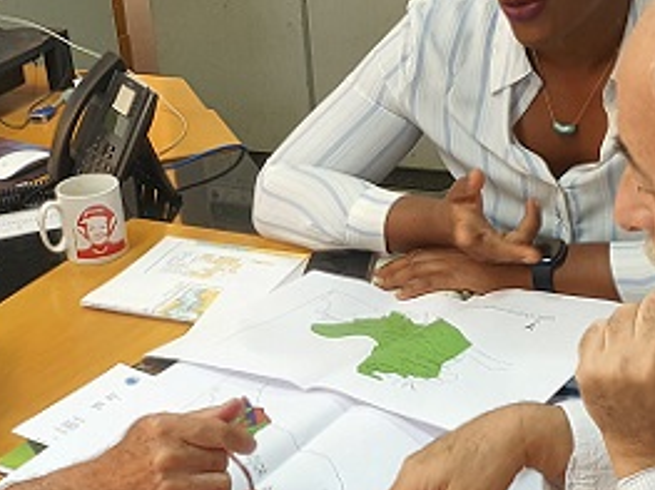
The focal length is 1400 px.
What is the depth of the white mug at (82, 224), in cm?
177.0
